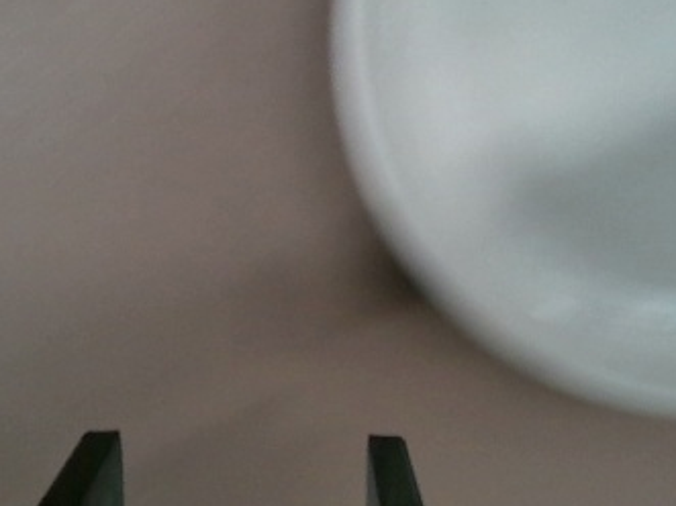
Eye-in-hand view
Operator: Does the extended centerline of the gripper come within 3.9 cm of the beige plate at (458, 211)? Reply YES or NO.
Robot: NO
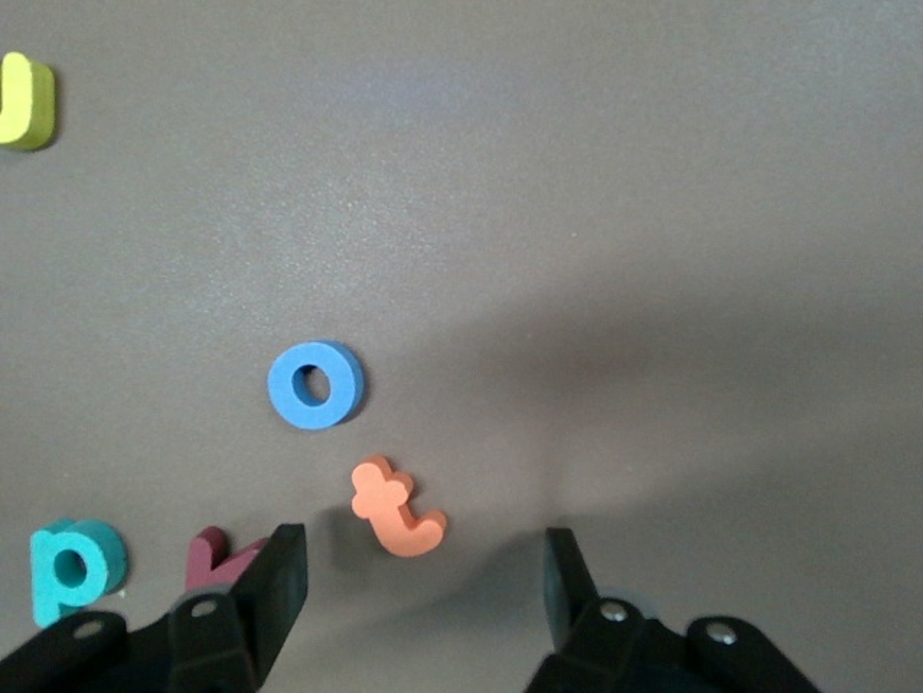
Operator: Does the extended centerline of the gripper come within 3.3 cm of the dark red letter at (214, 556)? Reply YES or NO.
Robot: NO
